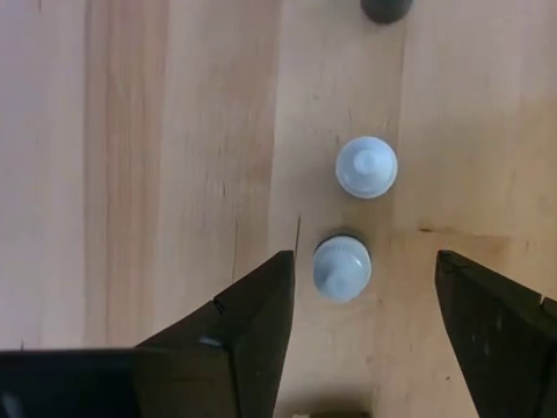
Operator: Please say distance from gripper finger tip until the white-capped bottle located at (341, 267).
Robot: 1.4 cm
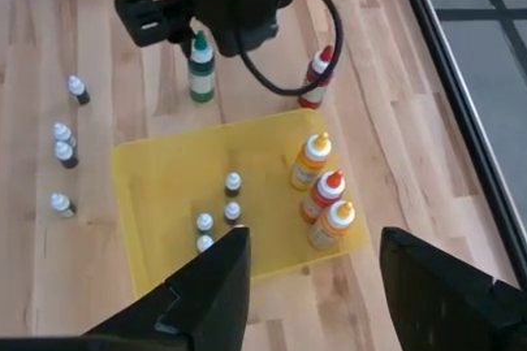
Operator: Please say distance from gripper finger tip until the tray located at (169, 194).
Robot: 44.5 cm
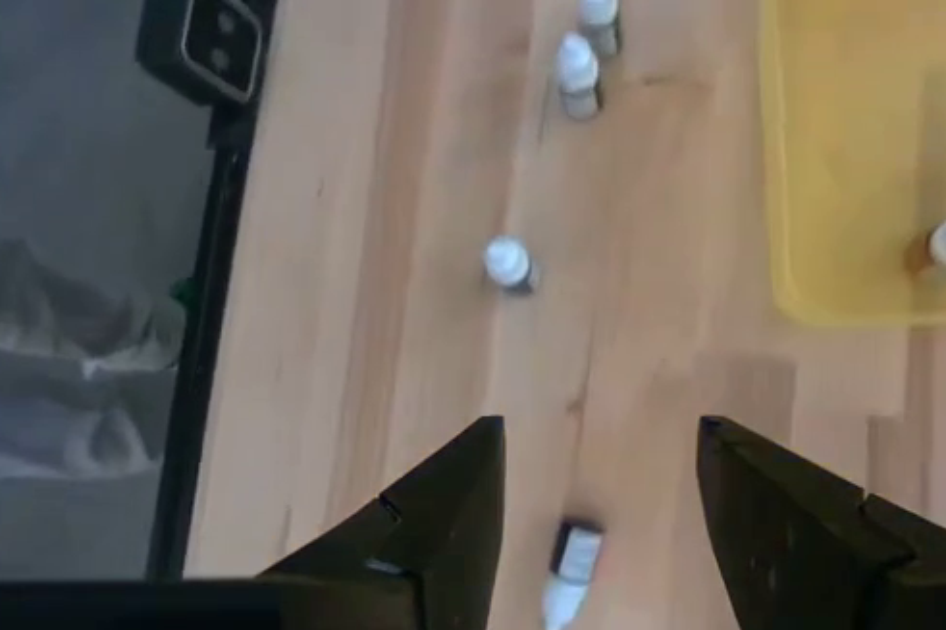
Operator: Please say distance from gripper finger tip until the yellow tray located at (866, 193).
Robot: 22.0 cm
